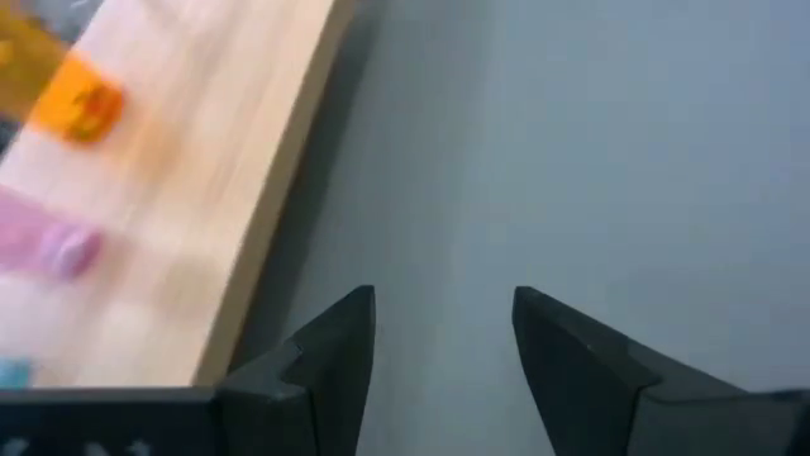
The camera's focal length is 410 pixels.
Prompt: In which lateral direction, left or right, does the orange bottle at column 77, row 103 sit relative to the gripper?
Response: Left

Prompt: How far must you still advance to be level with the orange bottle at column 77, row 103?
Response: 0.101 m

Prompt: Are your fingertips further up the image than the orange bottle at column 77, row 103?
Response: No

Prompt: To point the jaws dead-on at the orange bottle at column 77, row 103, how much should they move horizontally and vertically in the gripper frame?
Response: Left 0.165 m; up 0.047 m

